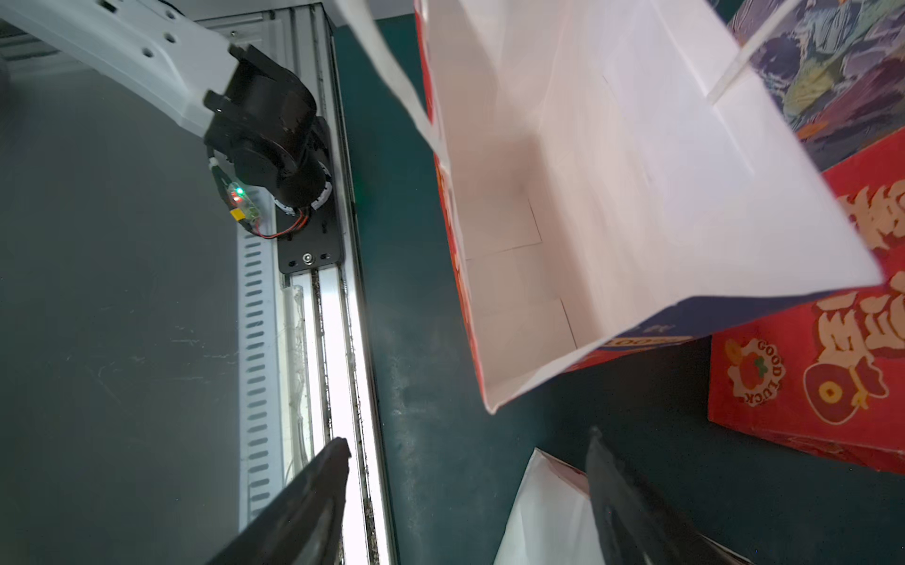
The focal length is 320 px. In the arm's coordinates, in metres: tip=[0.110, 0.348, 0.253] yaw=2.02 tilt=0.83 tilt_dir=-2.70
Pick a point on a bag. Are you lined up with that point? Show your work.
Bag: pixel (806, 369)
Spot straight below the gripper: (461, 420)
Error right in the image ≈ 0.273 m
Error up in the image ≈ 0.041 m
Image right, in the arm's axes = (cos(yaw), sin(yaw)) = (cos(2.02), sin(2.02)) = (-0.434, 0.901)
Image up, in the arm's axes = (-sin(yaw), cos(yaw)) = (-0.901, -0.434)
Move = error right * image right + error up * image up = 0.273 * (-0.434, 0.901) + 0.041 * (-0.901, -0.434) = (-0.155, 0.228) m
Target = tip + move = (0.110, 0.348) + (-0.155, 0.228) = (-0.045, 0.576) m
Distance to move = sqrt((-0.155)^2 + 0.228^2) = 0.276 m
Lined up (within 0.02 m)? 0.276 >= 0.02, so no
